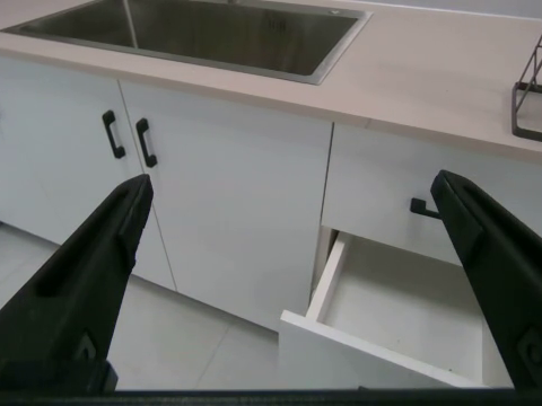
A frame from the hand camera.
Measured in 3D, the distance from the spot at pixel <9, 77> to the white drawer near <394, 316> is 34.7 inches.
Measured in 3D, the distance from the spot at pixel <46, 287> to the spot at pixel <368, 58> is 25.7 inches.
Measured in 3D, the distance from the spot at pixel <25, 245> to the spot at pixel <390, 359> is 47.1 inches.
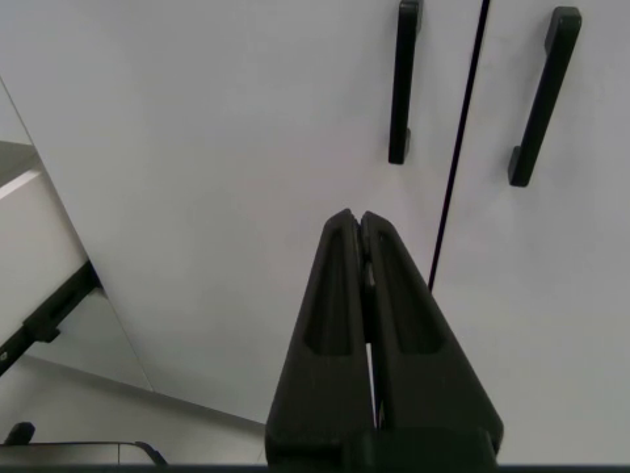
Measured in 3D, the distance from the spot at pixel <85, 243> to the white cabinet doors near <303, 158> is 11.9 inches.
Measured in 3D, the distance from the spot at pixel <175, 410> to the spot at pixel <512, 252> is 23.5 inches.
Measured in 3D, the distance from the spot at pixel <353, 141> to the spot at pixel <29, 24> is 10.0 inches.
